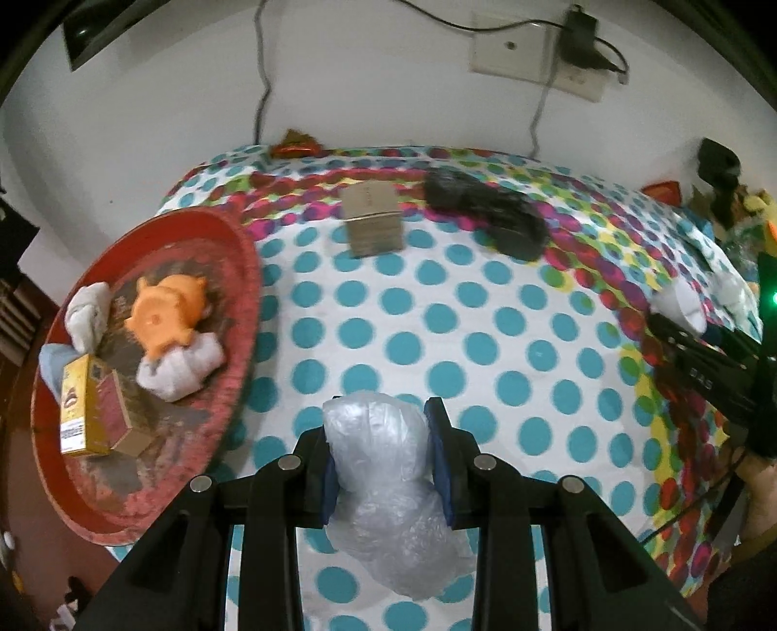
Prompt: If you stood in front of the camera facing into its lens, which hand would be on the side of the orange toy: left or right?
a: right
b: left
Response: a

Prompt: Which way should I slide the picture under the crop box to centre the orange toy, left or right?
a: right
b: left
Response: a

